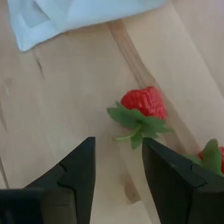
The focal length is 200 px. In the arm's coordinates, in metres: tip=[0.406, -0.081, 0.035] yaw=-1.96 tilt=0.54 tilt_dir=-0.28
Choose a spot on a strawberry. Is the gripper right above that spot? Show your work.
Strawberry: pixel (142, 104)
Spot straight below the gripper: (123, 146)
Error right in the image ≈ 0.013 m
Error up in the image ≈ 0.026 m
Image right, in the arm's axes = (cos(yaw), sin(yaw)) = (cos(-1.96), sin(-1.96)) = (-0.379, -0.925)
Image up, in the arm's axes = (-sin(yaw), cos(yaw)) = (0.925, -0.379)
Move = error right * image right + error up * image up = 0.013 * (-0.379, -0.925) + 0.026 * (0.925, -0.379) = (0.019, -0.022) m
Target = tip + move = (0.406, -0.081) + (0.019, -0.022) = (0.425, -0.103) m
Distance to move = sqrt(0.019^2 + (-0.022)^2) = 0.029 m
Lined up (within 0.02 m)? 0.029 >= 0.02, so no
